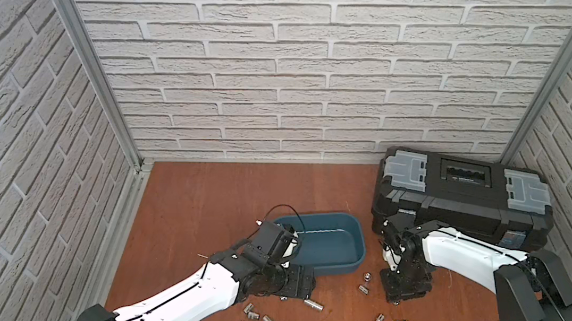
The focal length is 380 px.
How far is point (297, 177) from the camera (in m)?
1.21
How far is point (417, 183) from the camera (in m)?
0.94
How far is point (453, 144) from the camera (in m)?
1.22
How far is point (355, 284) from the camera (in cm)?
96.7
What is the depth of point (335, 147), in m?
1.23
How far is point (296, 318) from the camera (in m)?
0.91
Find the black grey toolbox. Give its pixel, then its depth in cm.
(497, 199), 91.2 cm
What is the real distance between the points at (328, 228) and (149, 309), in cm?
64.2
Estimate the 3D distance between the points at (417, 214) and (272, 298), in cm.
40.7
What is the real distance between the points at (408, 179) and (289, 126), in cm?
40.6
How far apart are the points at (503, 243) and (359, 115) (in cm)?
51.8
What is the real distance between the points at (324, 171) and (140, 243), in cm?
57.9
